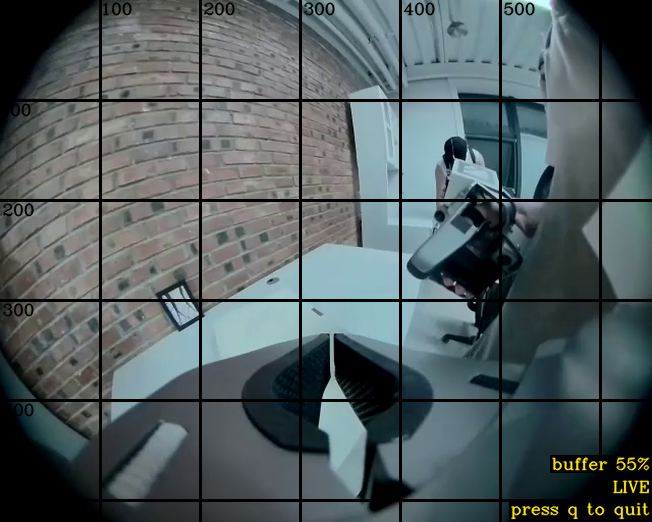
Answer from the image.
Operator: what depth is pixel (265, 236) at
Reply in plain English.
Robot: Pixel (265, 236) is at a depth of 26.6 inches.
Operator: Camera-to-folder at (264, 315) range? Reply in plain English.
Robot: The image puts the folder at (264, 315) at a depth of 14.2 inches.
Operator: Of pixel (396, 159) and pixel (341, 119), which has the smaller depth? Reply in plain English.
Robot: Of pixel (396, 159) and pixel (341, 119), the lower depth value goes to pixel (341, 119).
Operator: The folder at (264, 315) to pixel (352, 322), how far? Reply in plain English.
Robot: The distance of the folder at (264, 315) from pixel (352, 322) is about 9.1 inches.
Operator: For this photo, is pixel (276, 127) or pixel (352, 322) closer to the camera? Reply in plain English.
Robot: From the camera's viewpoint, the closer of pixel (276, 127) and pixel (352, 322) is pixel (352, 322).
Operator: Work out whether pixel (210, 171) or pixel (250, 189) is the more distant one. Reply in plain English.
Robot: Measured from the camera, the farther of pixel (210, 171) and pixel (250, 189) is pixel (250, 189).
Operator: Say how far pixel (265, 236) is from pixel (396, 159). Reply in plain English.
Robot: Taking depth into account, pixel (265, 236) and pixel (396, 159) are 57.2 inches apart.
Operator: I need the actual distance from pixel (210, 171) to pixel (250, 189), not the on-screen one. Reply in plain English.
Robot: As the crow flies, pixel (210, 171) to pixel (250, 189) is 6.9 inches.
